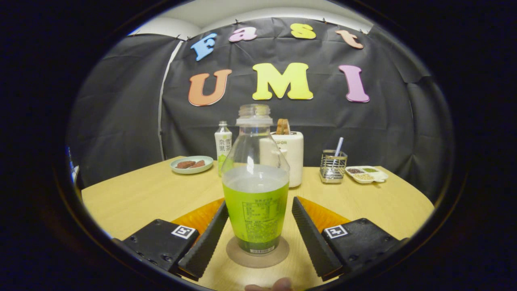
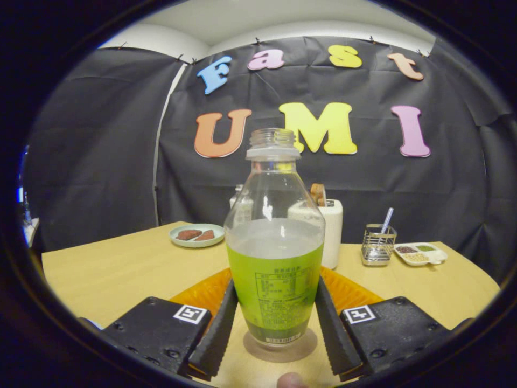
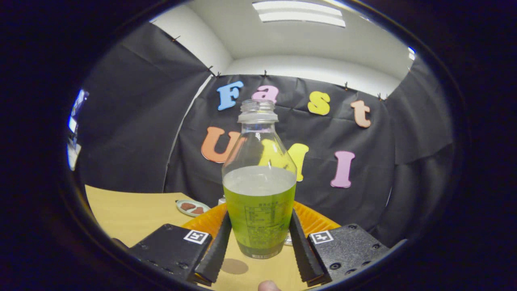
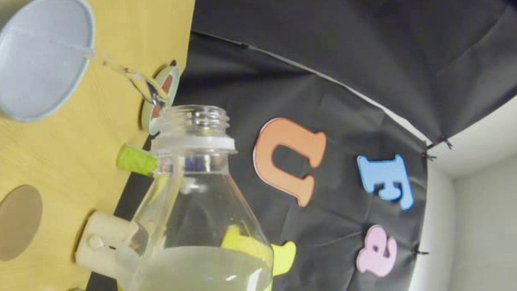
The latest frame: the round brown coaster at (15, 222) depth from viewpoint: 7.6 in.
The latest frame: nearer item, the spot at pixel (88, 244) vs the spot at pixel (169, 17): The spot at pixel (88, 244).
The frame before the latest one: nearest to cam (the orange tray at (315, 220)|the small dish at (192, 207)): The orange tray.
